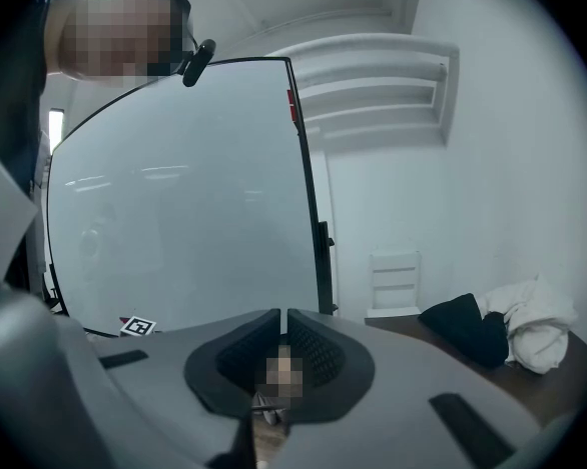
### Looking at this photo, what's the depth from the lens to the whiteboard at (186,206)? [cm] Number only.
32.7

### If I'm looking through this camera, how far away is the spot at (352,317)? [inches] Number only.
42.8

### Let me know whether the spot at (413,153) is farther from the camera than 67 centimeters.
Yes

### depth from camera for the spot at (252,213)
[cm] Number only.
36.3

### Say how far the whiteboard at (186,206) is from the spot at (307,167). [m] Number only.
0.324

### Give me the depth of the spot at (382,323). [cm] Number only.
48.0

